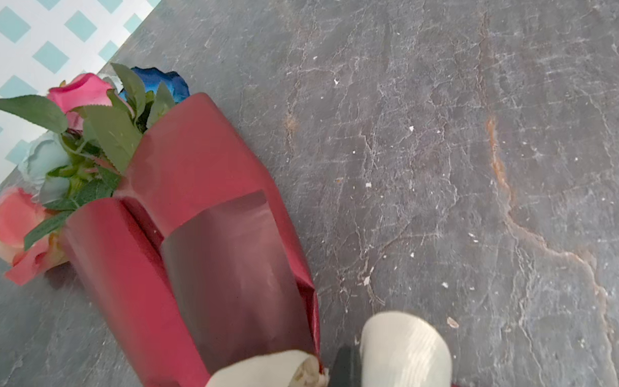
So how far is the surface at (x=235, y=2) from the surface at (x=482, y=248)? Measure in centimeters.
44.3
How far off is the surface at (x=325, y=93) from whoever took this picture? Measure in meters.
0.308
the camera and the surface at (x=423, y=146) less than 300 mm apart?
yes
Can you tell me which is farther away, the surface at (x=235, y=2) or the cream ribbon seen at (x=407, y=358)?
surface at (x=235, y=2)
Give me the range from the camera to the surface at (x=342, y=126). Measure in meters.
0.280
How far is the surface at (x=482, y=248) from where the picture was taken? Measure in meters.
0.187
